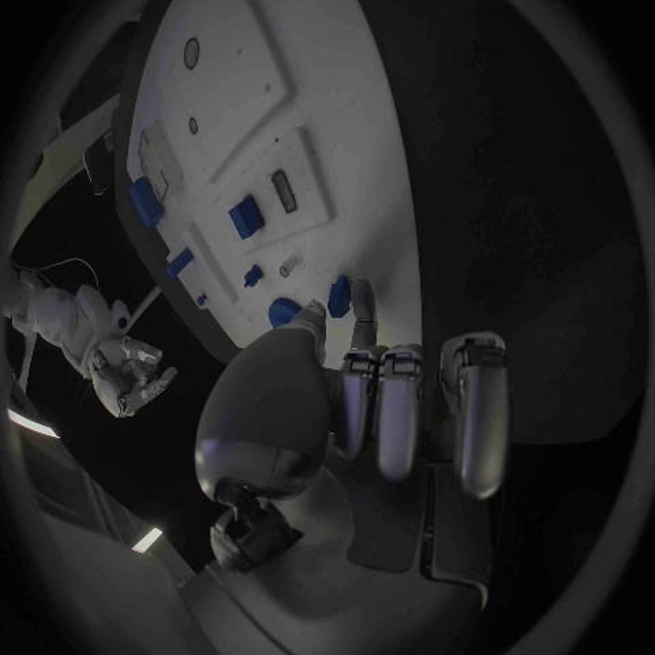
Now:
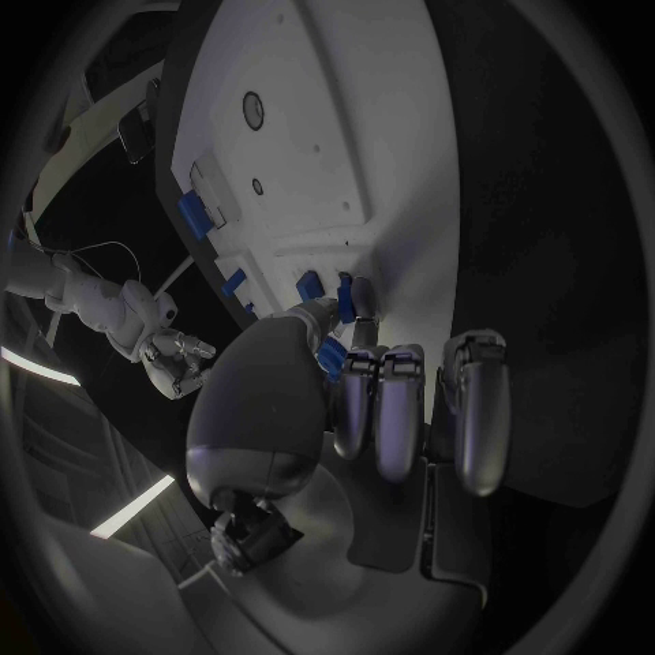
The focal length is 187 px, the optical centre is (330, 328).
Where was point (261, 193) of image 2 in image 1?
[196, 130]
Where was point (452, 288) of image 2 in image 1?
[397, 138]
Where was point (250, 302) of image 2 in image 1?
[202, 293]
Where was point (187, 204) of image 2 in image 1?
[137, 190]
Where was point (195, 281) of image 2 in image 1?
[162, 312]
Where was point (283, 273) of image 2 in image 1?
[223, 225]
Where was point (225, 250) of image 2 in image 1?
[174, 237]
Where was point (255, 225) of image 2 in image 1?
[196, 184]
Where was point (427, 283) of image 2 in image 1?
[368, 144]
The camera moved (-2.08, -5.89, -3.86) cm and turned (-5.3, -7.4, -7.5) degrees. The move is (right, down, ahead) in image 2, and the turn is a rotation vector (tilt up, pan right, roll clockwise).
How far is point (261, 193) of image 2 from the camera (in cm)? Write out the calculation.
Same point in image 1: (196, 130)
Lens distortion: too large to triangulate
Depth by eye ≈ 13.1 cm
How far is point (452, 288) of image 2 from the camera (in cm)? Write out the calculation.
Same point in image 1: (397, 138)
Lens distortion: too large to triangulate
Depth by eye ≈ 9.8 cm
